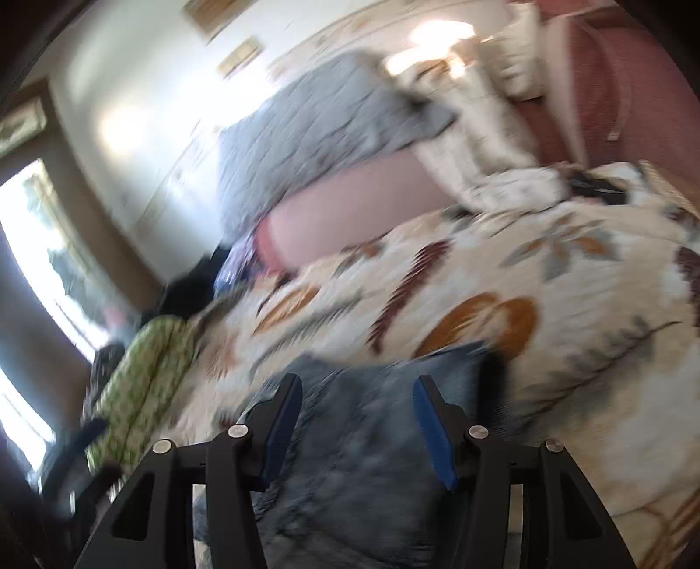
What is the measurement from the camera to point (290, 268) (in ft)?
2.198

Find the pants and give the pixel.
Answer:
(363, 460)

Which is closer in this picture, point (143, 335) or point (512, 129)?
point (512, 129)

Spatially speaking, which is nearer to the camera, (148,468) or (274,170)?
(148,468)

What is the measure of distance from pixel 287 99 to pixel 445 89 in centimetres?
41.3

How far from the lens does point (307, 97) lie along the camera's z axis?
49.5 centimetres

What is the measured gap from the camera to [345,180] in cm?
53.5

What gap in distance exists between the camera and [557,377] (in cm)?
17.0

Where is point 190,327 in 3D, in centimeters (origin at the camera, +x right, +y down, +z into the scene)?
(-47.0, 5.4, 67.1)

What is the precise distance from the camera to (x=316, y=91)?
0.481m

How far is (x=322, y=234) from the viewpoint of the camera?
1.964 ft

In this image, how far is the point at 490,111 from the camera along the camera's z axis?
32.3cm

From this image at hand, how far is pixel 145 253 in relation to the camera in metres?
1.144

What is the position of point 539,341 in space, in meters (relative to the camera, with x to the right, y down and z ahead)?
(0.172, 0.030, 0.204)

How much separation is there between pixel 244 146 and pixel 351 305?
55.3 centimetres

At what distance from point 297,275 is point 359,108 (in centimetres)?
41.4

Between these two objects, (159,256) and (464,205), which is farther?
(159,256)

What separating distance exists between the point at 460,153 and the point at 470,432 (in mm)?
487
